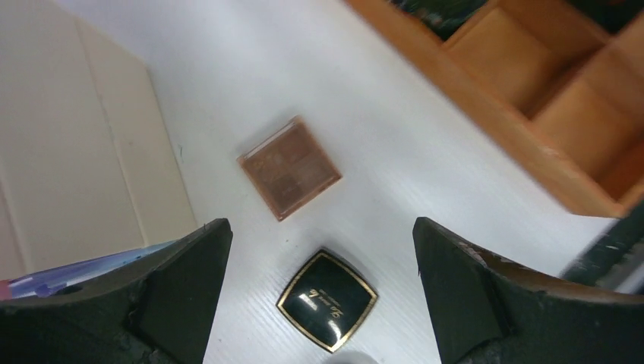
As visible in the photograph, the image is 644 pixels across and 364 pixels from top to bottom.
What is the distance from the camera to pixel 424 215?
0.924 ft

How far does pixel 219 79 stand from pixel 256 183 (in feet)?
0.342

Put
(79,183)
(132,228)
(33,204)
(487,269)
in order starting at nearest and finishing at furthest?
(487,269) < (33,204) < (79,183) < (132,228)

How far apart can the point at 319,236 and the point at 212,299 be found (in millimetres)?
170

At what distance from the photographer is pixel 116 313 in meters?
0.067

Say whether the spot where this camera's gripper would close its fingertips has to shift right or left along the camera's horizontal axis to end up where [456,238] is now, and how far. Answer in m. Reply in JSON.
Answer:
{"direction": "right", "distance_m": 0.046}

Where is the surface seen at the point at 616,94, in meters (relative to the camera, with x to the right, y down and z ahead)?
(0.229, -0.070, 0.258)

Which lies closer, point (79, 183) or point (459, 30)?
point (79, 183)

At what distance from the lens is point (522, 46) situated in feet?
0.916

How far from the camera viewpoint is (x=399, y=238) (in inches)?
11.11

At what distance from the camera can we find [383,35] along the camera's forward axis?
0.286m

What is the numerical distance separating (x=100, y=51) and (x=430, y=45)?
0.793 feet

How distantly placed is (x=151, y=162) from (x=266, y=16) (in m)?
0.166

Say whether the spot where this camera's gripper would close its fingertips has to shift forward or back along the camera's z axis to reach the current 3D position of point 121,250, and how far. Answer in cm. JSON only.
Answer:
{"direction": "forward", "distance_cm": 3.9}

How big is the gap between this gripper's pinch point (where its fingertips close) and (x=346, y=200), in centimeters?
13.9

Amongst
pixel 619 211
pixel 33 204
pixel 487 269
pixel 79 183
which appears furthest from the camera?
pixel 619 211

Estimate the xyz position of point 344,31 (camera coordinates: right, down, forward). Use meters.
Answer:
(0.015, -0.136, 0.294)

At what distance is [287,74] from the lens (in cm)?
29.6

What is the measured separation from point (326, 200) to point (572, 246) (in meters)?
0.209

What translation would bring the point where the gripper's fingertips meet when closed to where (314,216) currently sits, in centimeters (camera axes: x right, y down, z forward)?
(-0.9, 1.1, 13.9)

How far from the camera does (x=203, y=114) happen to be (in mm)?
300

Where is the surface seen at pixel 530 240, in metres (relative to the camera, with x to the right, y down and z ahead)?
(0.171, 0.049, 0.274)

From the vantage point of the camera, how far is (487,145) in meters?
0.280

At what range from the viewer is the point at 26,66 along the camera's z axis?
167mm

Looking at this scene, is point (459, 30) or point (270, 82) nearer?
point (459, 30)

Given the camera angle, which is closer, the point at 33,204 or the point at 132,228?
the point at 33,204

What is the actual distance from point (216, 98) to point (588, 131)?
1.057 feet
